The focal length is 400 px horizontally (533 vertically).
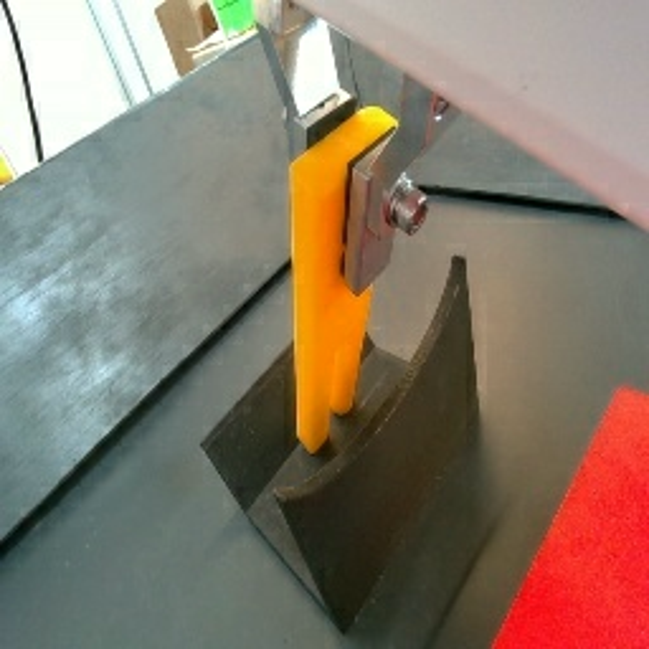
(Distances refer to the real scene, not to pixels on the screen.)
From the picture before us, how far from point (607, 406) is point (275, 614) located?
0.607ft

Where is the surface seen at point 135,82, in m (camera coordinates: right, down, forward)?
(-0.218, -0.221, 0.474)

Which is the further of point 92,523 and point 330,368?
point 92,523

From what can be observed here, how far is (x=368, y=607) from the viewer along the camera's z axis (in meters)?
0.180

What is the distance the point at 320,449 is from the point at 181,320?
7.21 inches

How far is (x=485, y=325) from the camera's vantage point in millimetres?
266

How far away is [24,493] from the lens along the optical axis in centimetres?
28.9

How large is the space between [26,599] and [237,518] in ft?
0.475

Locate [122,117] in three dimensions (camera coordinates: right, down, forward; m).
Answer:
(-0.198, -0.160, 0.402)

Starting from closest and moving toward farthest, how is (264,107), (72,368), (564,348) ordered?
(564,348)
(72,368)
(264,107)

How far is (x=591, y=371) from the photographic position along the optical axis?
0.711 feet

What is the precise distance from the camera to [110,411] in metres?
0.319

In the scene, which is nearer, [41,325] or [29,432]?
[29,432]

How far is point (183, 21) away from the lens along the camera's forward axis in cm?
239.4

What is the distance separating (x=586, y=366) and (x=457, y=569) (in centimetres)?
11.8

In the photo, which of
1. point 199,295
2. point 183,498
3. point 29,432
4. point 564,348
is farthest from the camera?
point 199,295

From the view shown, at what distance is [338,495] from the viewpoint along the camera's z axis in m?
0.154

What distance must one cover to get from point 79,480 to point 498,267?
345mm

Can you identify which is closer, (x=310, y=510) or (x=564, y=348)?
(x=310, y=510)

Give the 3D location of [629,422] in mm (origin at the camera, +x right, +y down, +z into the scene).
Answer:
(111, 25, 139)

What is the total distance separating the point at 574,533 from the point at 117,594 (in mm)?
234

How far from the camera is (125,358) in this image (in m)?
0.334

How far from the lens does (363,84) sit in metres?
0.481
